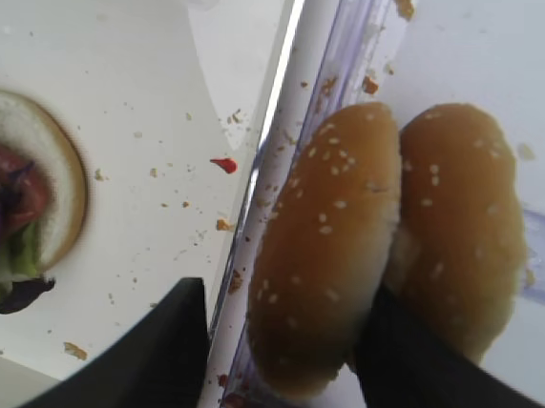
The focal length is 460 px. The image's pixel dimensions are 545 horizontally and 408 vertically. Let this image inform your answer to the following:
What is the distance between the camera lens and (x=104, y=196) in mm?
216

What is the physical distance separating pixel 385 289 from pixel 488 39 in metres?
0.11

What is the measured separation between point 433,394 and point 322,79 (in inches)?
5.32

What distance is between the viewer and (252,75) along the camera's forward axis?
18.6 cm

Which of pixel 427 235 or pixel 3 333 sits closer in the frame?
pixel 427 235

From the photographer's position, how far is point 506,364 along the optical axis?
0.659 feet

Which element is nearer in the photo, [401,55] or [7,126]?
[401,55]

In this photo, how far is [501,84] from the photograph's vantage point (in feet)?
0.55

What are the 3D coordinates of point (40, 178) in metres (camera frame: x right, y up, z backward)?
(-0.097, 0.011, -0.199)

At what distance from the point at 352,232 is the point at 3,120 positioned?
0.557ft

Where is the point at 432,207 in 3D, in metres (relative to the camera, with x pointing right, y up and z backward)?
(0.038, -0.001, -0.111)

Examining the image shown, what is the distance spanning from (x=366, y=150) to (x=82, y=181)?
0.15 metres

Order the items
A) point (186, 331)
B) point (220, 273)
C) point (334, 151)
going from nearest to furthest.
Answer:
point (186, 331) < point (334, 151) < point (220, 273)

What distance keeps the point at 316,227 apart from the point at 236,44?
0.11 meters

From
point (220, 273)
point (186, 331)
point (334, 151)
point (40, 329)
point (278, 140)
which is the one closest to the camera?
point (186, 331)

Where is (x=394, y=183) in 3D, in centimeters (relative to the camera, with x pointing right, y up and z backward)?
(2.9, 0.5, -11.0)

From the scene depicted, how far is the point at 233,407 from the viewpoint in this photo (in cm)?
20.0

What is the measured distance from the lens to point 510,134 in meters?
0.17

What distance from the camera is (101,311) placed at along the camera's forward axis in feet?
0.78

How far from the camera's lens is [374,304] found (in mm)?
104

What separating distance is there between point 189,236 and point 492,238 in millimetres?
140

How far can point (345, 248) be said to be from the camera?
4.05 inches

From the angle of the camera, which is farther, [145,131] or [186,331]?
[145,131]
